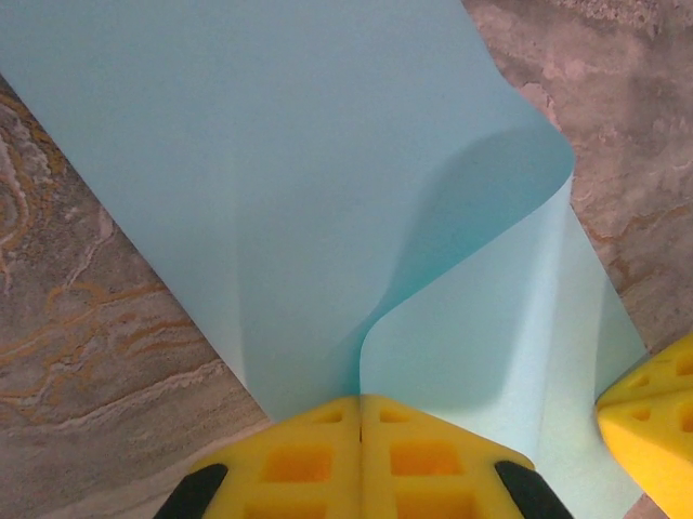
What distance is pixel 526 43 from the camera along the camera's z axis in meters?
0.116

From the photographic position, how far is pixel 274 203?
92 millimetres

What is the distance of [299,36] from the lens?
0.094m

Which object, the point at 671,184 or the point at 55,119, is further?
the point at 671,184

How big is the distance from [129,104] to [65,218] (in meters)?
0.025

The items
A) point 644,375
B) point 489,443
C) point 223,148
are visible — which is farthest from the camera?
point 644,375

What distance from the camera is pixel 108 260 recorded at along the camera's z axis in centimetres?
8.1

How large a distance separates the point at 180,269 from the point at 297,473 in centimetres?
4.5

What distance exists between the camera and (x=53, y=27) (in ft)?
0.256

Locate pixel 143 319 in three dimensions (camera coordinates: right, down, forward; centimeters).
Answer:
(-4.1, 1.2, 8.3)

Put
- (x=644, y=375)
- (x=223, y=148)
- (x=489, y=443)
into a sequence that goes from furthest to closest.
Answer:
(x=644, y=375) > (x=223, y=148) > (x=489, y=443)

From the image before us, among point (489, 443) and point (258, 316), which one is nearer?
point (489, 443)

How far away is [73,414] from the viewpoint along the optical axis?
3.08 inches

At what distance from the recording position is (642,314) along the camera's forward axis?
0.130m

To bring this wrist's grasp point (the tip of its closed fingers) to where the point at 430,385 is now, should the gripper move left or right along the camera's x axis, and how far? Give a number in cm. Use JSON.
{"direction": "right", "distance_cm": 1.7}

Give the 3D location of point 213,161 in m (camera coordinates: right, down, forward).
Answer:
(-0.029, -0.020, 0.088)

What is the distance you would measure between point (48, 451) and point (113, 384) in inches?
0.61

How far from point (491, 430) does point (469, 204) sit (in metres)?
0.057

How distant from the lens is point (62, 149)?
0.078 metres

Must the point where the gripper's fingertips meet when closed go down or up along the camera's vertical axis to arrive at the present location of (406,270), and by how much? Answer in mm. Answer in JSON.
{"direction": "up", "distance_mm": 32}

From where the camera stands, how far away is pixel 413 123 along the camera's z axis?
0.103 metres

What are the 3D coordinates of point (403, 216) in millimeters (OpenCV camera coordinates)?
(12, -10, 101)

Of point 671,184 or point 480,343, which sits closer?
point 480,343

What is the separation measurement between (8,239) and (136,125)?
0.031 m

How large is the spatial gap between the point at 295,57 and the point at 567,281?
92 millimetres

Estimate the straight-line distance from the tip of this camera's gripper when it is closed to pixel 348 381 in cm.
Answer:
0.9

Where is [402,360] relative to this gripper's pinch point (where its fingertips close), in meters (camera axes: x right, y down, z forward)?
(0.010, -0.012, 0.005)
